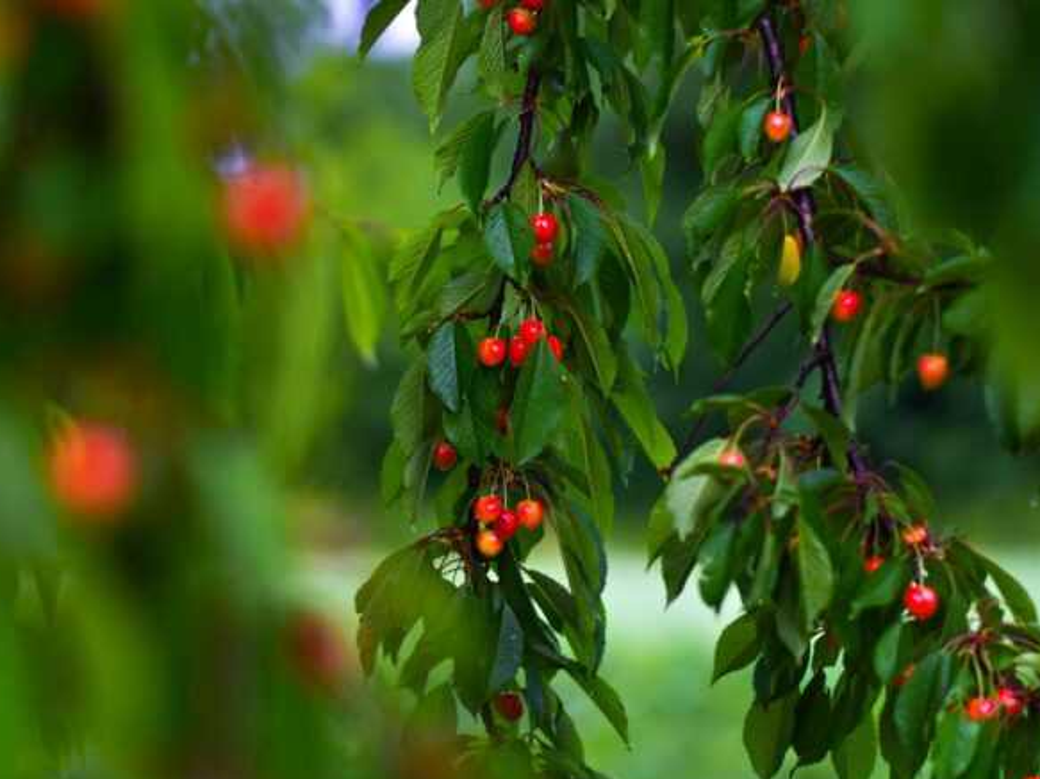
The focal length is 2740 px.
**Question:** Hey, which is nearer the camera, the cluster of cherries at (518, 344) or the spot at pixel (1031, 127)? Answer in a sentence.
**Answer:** Between the cluster of cherries at (518, 344) and the spot at pixel (1031, 127), the one that comes first in depth is the spot at pixel (1031, 127).

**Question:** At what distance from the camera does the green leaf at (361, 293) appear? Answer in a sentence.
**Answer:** The depth of the green leaf at (361, 293) is 177.4 centimetres.

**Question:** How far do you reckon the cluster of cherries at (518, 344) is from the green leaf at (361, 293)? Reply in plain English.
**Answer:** Straight-line distance, the cluster of cherries at (518, 344) to the green leaf at (361, 293): 11.6 centimetres.

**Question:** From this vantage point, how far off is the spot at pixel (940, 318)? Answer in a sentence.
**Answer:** The depth of the spot at pixel (940, 318) is 154.2 centimetres.

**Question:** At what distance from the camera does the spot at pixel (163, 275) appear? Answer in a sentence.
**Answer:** The depth of the spot at pixel (163, 275) is 93.2 centimetres.

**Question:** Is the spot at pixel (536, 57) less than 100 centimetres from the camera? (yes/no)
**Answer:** no

